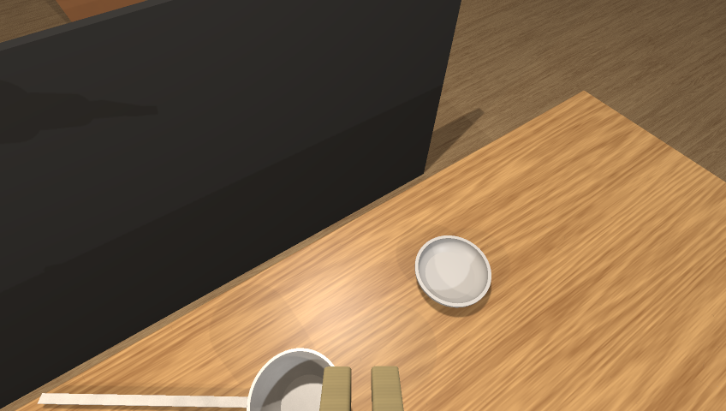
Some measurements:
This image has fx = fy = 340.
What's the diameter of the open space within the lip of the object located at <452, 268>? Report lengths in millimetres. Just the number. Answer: 84
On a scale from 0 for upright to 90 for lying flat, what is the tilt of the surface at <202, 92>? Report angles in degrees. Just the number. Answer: 0
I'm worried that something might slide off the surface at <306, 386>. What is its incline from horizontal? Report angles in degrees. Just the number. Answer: 0
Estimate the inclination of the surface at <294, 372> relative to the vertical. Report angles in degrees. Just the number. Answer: 20
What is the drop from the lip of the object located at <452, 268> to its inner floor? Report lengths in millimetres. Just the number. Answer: 18
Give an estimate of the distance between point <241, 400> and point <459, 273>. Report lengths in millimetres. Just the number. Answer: 282
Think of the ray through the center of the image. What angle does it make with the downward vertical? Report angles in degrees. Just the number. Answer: 33
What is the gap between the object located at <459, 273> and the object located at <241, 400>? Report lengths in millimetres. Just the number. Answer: 219
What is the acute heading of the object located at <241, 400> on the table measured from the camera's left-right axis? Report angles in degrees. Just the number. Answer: 1
